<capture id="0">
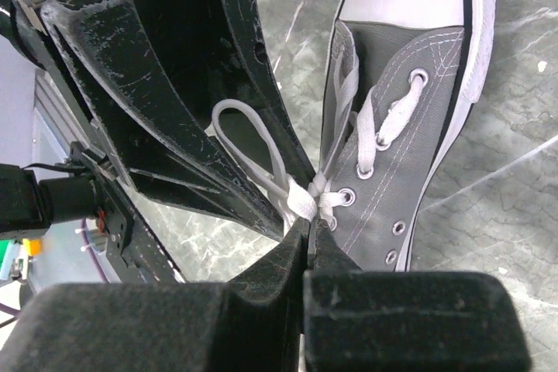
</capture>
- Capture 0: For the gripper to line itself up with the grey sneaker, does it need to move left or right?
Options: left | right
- right
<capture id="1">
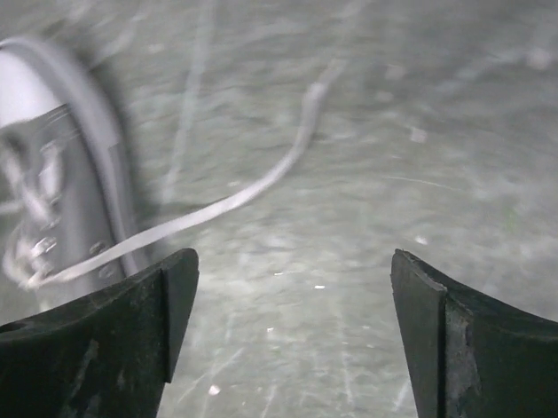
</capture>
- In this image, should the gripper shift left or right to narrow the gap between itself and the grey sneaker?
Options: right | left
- left
